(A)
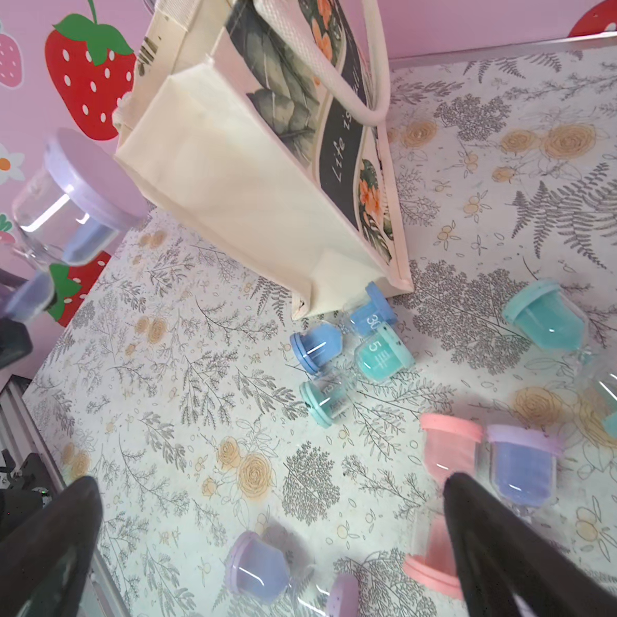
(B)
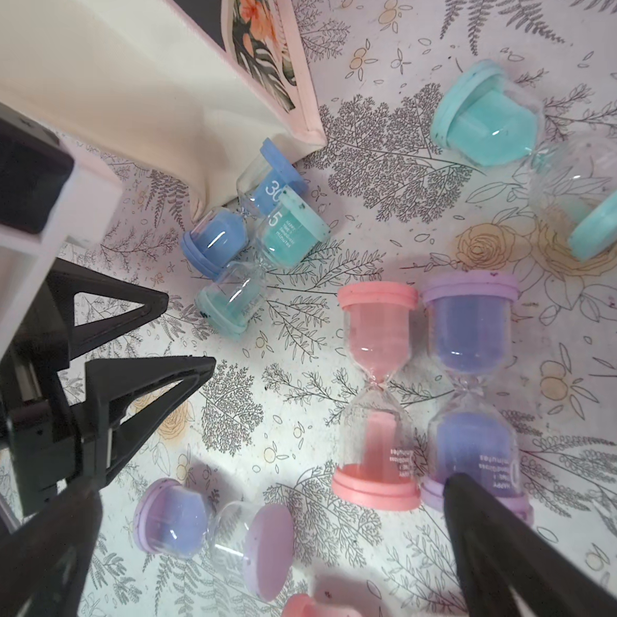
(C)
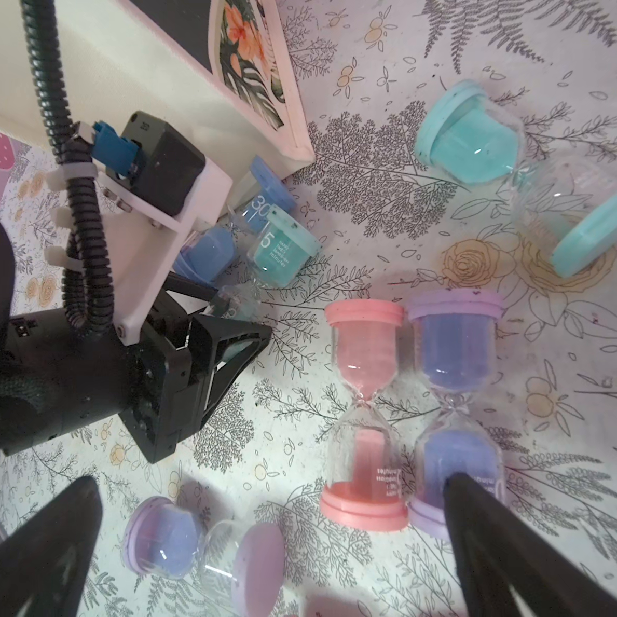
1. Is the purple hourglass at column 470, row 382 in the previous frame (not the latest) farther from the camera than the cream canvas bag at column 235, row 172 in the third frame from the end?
no
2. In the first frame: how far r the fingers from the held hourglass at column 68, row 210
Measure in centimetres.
11.5 cm
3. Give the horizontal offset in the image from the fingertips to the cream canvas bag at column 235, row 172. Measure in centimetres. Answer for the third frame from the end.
left 2.7 cm
